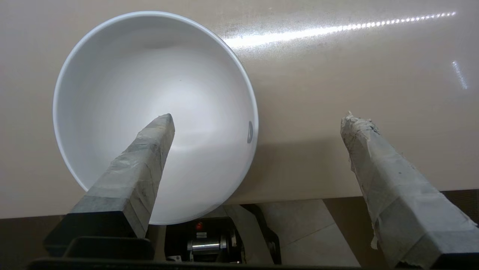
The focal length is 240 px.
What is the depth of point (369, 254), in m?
0.562
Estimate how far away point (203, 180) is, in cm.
15.7
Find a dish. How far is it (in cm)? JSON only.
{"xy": [149, 86], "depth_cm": 16.6}
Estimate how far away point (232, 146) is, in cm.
15.4
